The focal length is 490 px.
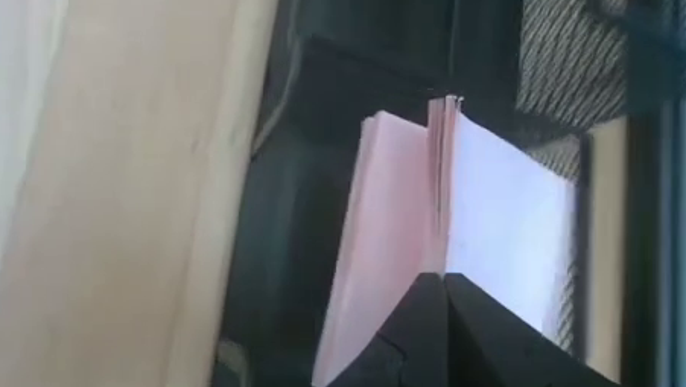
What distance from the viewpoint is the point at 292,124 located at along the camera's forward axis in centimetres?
16.9

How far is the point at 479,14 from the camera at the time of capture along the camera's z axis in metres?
0.204

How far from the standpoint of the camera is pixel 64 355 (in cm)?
14.2

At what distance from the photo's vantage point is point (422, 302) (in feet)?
0.279

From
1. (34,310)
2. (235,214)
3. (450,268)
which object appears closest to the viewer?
(450,268)

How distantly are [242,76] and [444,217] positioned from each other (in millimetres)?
90

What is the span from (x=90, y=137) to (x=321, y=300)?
0.085 meters

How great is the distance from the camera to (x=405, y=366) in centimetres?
6.3

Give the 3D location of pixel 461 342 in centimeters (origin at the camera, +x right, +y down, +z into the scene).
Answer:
(1.9, 2.3, 7.5)

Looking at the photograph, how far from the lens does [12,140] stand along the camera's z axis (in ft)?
0.478

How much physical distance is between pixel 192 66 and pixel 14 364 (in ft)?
0.329

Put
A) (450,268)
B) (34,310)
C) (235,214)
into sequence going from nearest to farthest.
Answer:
(450,268) → (34,310) → (235,214)

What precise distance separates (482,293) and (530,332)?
1.7cm

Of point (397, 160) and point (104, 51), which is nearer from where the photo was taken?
point (397, 160)

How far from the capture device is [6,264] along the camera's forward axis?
0.462ft

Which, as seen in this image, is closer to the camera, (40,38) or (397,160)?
(397,160)

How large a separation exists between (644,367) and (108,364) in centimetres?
21.7

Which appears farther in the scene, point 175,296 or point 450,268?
point 175,296

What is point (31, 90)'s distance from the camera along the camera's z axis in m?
0.149

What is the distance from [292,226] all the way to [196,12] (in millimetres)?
77

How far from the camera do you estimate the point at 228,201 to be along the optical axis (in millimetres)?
165

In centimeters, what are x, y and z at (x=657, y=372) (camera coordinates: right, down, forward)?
(14.3, 8.1, 20.7)

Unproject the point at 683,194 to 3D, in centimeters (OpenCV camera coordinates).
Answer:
(16.6, 0.0, 22.4)
